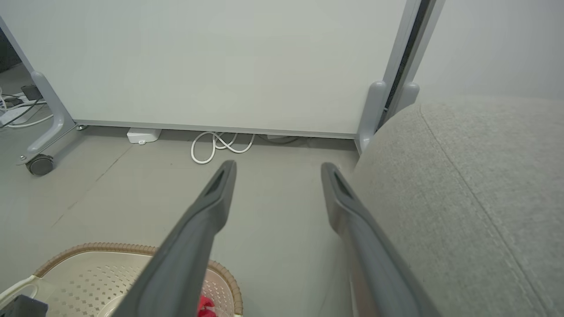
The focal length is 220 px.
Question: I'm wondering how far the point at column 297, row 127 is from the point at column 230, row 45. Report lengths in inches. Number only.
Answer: 11.1

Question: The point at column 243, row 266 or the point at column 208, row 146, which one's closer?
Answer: point at column 243, row 266

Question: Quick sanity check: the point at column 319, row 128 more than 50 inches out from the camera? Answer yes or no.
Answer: no

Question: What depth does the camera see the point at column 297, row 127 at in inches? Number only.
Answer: 25.5

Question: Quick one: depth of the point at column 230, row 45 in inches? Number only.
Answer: 19.9

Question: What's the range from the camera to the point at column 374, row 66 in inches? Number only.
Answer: 20.1

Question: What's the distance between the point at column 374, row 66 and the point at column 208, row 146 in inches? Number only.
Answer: 21.2

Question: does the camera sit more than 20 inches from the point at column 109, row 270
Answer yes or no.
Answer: no

